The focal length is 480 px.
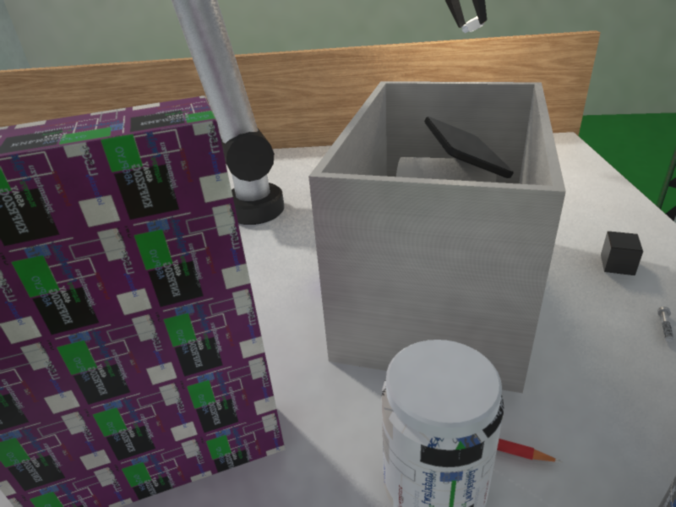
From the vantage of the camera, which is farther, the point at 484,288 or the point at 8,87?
the point at 8,87

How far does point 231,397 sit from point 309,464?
103mm

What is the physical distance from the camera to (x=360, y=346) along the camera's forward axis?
0.50 metres

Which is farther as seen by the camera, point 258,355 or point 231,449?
point 231,449

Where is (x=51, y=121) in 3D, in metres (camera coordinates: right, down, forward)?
(-0.173, -0.080, 0.292)

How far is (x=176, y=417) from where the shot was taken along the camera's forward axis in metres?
0.38

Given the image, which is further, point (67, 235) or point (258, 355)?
point (258, 355)

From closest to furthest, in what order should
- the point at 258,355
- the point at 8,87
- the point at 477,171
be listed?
1. the point at 258,355
2. the point at 477,171
3. the point at 8,87

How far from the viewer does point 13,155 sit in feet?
0.81

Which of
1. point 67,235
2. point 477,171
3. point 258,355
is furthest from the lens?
point 477,171

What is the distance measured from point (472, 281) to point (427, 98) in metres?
0.31

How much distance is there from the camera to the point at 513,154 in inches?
25.26

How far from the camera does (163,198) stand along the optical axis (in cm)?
28.5

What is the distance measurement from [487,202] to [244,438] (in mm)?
282

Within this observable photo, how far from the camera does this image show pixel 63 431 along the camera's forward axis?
1.137 feet

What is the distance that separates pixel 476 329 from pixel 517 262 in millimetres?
84

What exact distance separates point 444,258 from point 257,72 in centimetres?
72.2

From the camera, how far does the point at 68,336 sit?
310 mm

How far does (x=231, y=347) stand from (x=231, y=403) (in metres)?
0.06

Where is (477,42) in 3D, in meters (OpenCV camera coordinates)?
(0.270, -0.410, 0.942)

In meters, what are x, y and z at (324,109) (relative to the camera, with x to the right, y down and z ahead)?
(-0.028, -0.303, 1.020)

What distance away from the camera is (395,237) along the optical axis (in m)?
0.42

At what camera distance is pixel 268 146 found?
737 millimetres
